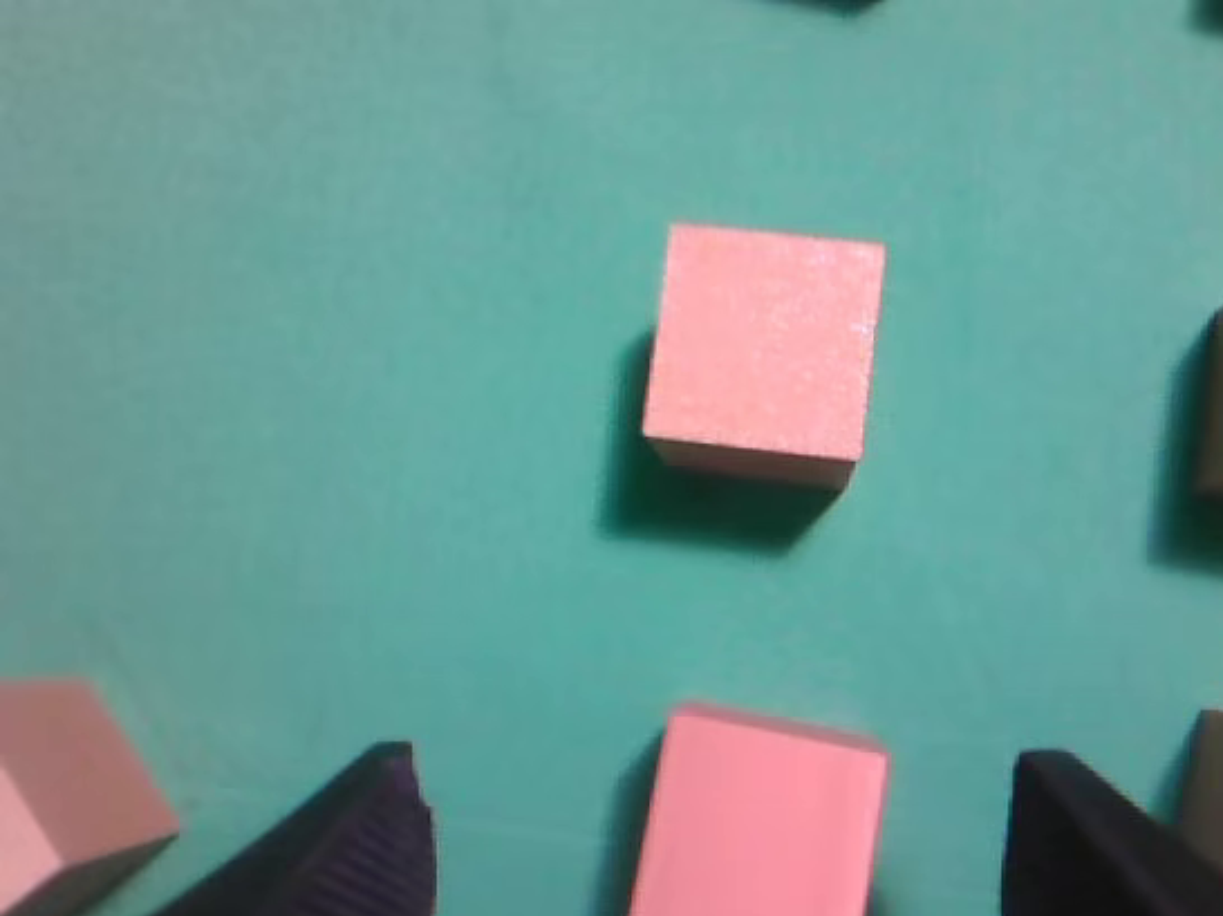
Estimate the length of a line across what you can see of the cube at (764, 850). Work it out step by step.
True size ≈ 3.0 cm
Edge pixels: (646, 827), (872, 872)
Apparent size = √((872 − 646)² + (872 − 827)²) = 230 px
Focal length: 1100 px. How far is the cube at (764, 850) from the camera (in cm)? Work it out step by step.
Distance = focal length × true size ÷ apparent size = 1100 × 3.0 ÷ 230 = 14.3 cm
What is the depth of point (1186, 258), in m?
0.182
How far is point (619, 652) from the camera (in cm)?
17.7
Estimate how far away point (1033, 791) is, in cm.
10.8
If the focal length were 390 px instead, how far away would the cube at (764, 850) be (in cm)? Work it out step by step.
Distance = focal length × true size ÷ apparent size = 390 × 3.0 ÷ 230 = 5.1 cm
